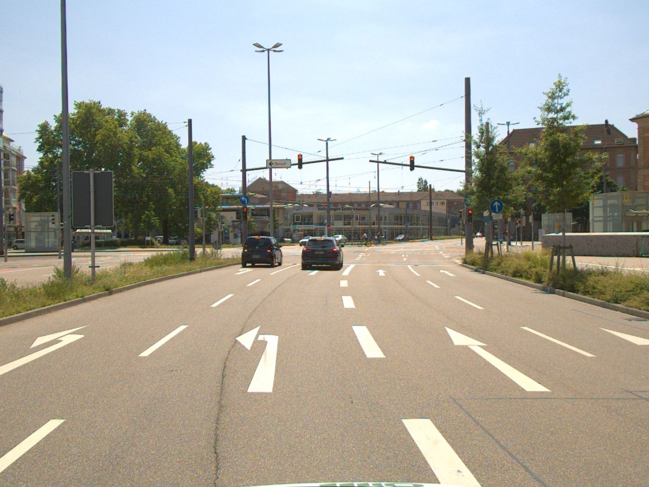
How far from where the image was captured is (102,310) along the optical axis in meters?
13.8

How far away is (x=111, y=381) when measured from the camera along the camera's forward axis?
7119mm

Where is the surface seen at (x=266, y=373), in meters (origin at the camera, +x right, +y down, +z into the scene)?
(-0.67, 1.42, 7.52)

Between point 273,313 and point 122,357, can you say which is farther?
point 273,313

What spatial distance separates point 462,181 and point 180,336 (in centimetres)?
2504

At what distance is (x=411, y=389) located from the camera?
6805 millimetres

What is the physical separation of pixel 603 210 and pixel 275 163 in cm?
2662

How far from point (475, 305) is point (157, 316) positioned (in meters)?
7.13

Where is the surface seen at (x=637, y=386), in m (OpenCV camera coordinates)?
(3.36, 1.47, 6.99)

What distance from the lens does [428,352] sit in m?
8.98

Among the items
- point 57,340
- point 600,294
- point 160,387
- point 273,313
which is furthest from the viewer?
point 600,294

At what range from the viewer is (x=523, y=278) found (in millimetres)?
22663

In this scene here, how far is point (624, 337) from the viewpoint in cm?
1054

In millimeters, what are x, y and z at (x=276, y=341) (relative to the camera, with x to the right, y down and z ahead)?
(-717, 1401, 9868)

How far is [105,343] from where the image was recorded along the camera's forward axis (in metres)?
9.63

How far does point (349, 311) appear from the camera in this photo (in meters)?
13.7

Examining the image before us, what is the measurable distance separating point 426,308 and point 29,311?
26.7ft

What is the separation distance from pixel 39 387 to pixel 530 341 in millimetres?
6832

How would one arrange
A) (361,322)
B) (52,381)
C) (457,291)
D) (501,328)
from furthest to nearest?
(457,291), (361,322), (501,328), (52,381)

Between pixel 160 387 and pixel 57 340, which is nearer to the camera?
pixel 160 387

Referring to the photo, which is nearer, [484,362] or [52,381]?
[52,381]

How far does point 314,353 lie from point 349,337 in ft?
4.72

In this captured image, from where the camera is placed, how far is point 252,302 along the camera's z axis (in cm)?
1540
